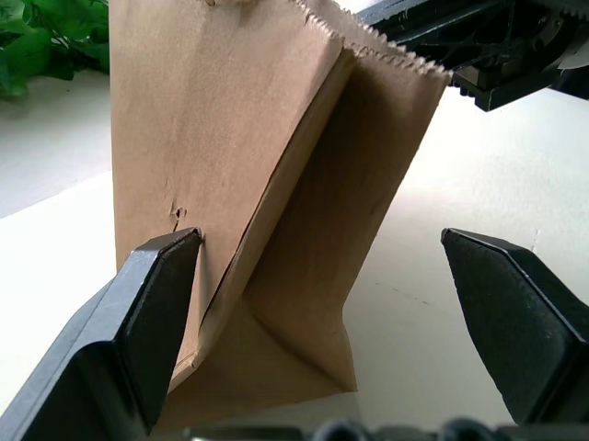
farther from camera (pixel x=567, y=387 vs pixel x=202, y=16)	pixel x=202, y=16
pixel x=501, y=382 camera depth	7.6 centimetres
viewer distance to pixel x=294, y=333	10.3 centimetres
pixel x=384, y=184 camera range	7.6 centimetres
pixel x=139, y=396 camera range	6.5 centimetres
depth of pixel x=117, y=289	6.6 centimetres
